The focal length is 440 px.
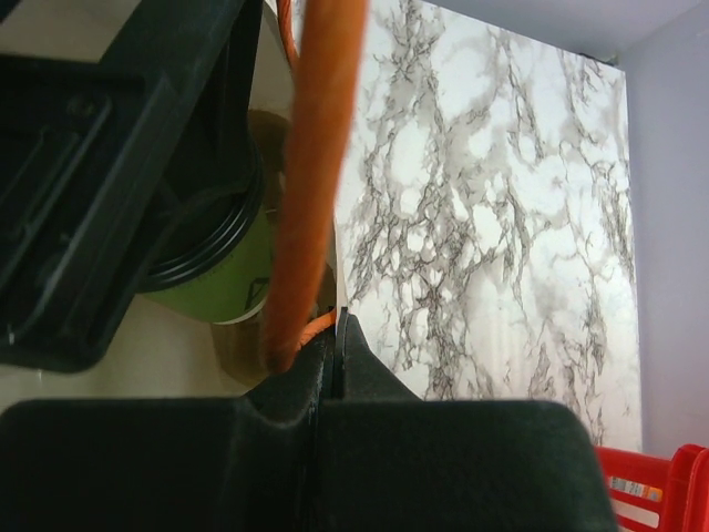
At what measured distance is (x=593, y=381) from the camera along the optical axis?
0.548 metres

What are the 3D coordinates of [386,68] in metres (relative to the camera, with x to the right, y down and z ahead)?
(0.032, -0.224, 0.484)

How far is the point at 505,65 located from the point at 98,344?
60.1 cm

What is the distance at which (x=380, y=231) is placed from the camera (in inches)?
18.10

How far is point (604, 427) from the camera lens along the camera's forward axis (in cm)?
54.6

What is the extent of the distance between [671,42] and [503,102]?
267 millimetres

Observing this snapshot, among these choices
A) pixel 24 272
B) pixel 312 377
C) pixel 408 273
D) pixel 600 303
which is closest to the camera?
pixel 24 272

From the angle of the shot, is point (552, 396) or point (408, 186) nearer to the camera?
point (408, 186)

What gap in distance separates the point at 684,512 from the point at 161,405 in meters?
0.331

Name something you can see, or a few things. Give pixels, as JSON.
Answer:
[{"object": "orange handle", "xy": [316, 133]}]

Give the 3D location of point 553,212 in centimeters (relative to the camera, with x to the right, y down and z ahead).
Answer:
(25.0, -7.2, 55.3)

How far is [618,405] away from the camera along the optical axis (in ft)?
1.836

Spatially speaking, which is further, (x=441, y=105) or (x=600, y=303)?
(x=600, y=303)

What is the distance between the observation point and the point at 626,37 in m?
0.617

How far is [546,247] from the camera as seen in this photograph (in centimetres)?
54.3

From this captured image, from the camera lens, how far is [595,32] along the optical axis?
2.000ft

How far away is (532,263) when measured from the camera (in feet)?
1.741

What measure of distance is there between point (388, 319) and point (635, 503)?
248 millimetres
